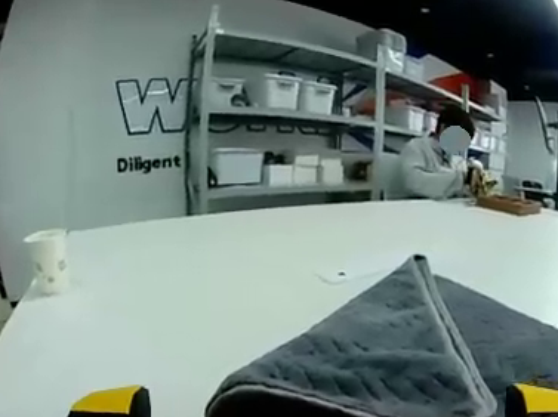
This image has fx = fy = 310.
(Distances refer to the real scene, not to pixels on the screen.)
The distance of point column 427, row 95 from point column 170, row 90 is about 2.84 m.
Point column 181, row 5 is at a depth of 2.25 m.
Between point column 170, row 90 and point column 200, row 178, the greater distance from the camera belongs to point column 170, row 90.
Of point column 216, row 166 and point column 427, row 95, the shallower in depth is point column 216, row 166.
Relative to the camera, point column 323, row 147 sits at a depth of 3.15 m.
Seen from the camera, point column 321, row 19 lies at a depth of 2.92 m.
